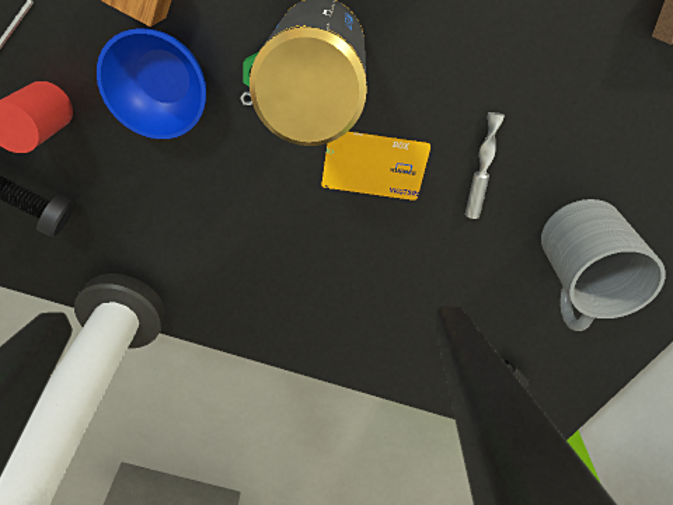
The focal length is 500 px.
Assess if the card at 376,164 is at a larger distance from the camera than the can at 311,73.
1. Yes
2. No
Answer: 1.
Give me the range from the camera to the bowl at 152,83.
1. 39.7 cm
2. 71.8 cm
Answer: 1.
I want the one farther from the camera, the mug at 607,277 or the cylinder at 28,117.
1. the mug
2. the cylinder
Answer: 1.
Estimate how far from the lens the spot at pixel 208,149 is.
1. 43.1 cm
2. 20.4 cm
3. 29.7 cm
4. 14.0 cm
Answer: 1.
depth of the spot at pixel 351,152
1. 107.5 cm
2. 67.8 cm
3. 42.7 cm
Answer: 3.
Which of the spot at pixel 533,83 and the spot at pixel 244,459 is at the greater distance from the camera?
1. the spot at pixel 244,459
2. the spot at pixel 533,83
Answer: 1.
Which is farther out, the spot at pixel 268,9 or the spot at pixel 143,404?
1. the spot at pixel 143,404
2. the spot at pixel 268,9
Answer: 1.
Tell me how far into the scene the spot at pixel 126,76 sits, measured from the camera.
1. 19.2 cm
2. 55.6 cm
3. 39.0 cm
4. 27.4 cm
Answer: 3.
